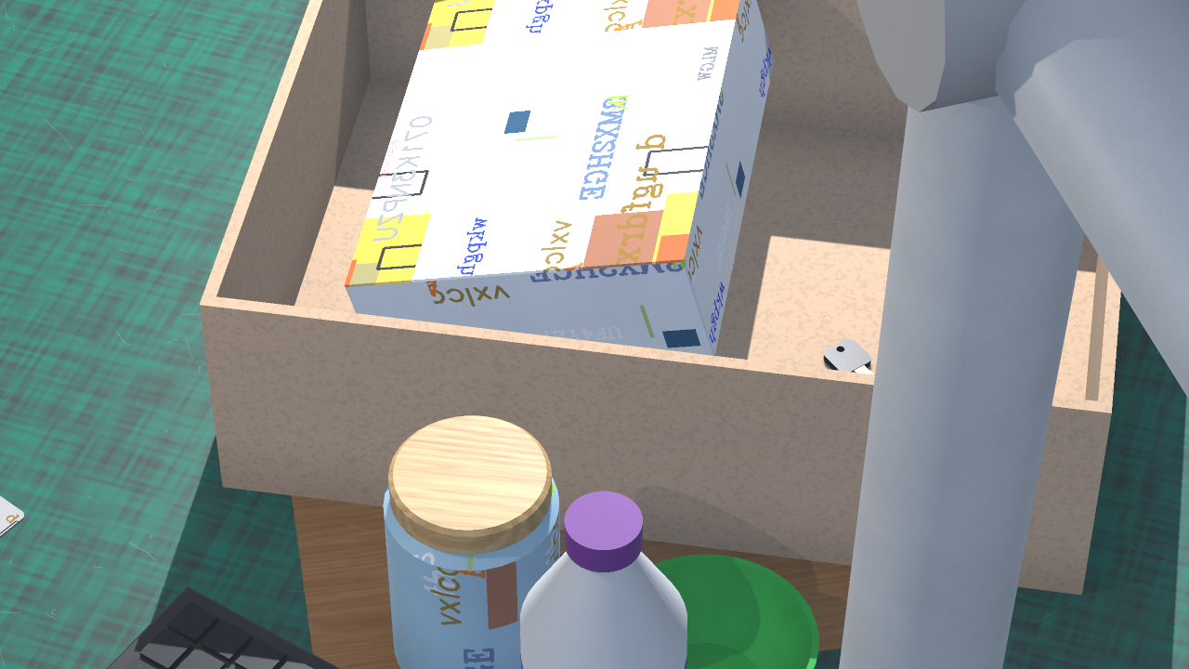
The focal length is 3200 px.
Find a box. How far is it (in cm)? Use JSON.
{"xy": [569, 170], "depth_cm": 149.0}
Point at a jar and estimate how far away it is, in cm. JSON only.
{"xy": [466, 541], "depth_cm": 132.3}
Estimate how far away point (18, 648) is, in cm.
142.7
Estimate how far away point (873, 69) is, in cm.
163.3
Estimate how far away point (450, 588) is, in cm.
134.1
